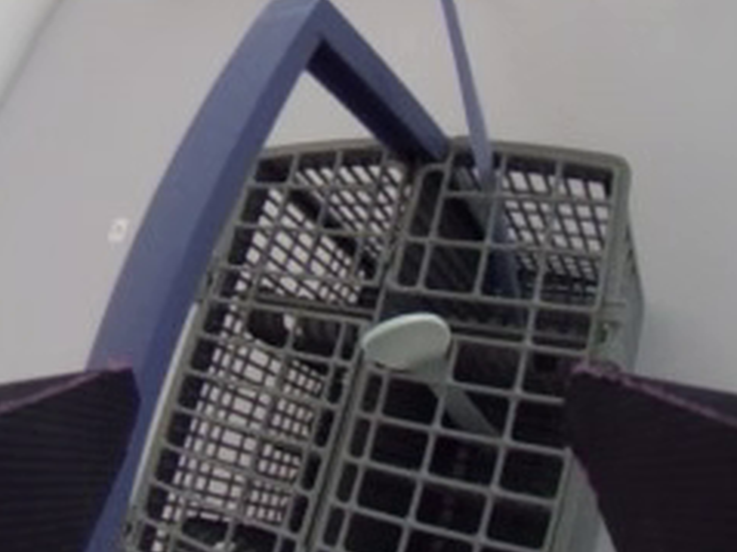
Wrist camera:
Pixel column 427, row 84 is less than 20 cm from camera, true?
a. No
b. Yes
a.

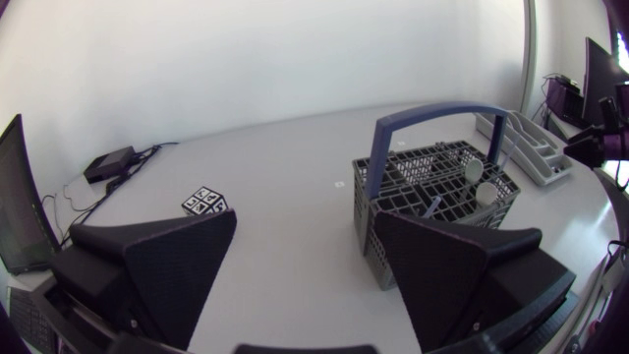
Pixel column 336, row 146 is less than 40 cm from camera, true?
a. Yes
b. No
b.

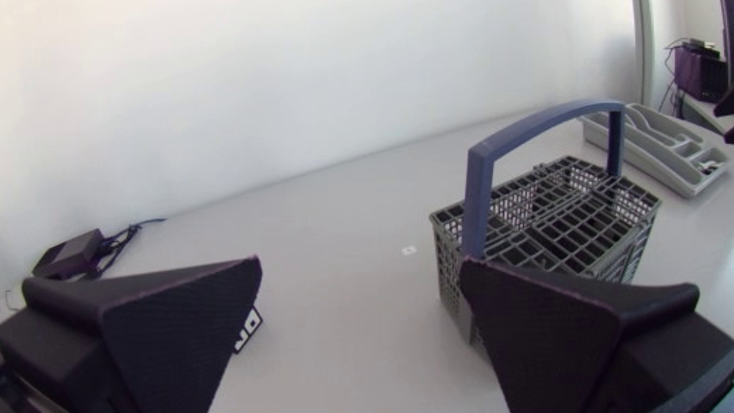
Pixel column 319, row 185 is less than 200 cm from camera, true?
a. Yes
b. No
a.

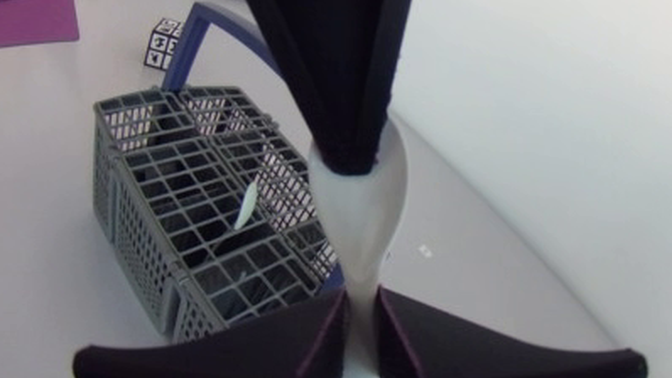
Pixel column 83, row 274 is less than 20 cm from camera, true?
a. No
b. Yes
a.

